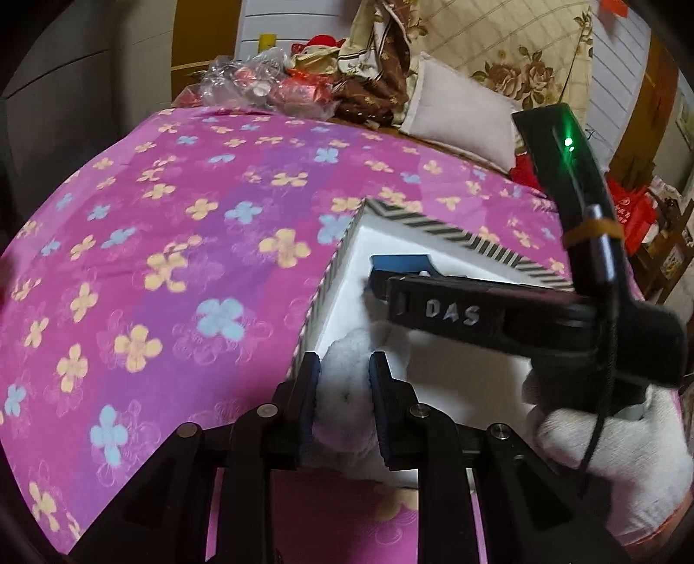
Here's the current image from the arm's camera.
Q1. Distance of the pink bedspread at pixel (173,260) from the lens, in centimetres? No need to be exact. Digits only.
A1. 20

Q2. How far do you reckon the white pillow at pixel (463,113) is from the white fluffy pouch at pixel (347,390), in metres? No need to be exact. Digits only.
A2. 0.88

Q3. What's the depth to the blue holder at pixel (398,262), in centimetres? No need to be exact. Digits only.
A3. 19

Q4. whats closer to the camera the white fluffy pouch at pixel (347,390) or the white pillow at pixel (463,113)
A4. white fluffy pouch

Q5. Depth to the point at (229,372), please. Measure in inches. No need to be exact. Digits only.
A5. 6

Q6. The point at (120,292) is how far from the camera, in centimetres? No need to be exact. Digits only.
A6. 17

